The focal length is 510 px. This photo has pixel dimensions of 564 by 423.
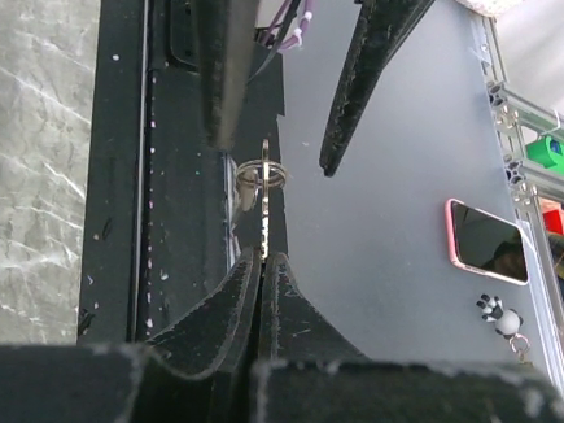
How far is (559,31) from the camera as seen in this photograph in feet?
4.072

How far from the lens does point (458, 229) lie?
21.79 inches

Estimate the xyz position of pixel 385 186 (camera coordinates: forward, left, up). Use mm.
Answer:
(510, -105, 25)

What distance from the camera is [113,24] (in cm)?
38.2

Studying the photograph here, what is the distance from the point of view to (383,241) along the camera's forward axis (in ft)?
1.583

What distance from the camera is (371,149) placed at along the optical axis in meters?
0.513

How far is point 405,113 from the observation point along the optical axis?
571 millimetres

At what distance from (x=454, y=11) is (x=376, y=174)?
0.377m

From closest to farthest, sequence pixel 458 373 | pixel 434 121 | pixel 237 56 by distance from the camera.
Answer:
pixel 458 373, pixel 237 56, pixel 434 121

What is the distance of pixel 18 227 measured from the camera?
298 millimetres

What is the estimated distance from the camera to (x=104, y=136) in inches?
13.90

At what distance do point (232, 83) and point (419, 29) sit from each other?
0.598 metres

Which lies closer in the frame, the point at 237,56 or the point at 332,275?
the point at 237,56

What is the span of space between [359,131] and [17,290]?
1.125 ft

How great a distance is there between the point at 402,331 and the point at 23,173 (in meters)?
0.335

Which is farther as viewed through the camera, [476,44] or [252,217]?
[476,44]

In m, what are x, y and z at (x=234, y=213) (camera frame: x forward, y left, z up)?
(0.388, 0.036, -0.001)

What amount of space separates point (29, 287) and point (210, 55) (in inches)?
9.25

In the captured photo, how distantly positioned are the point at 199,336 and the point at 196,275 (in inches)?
10.84

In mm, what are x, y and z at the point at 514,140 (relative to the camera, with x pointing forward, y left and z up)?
(724, -335, 102)

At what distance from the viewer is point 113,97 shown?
14.38 inches

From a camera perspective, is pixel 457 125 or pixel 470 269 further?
pixel 457 125

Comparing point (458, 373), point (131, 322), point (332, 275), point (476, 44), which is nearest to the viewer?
point (458, 373)
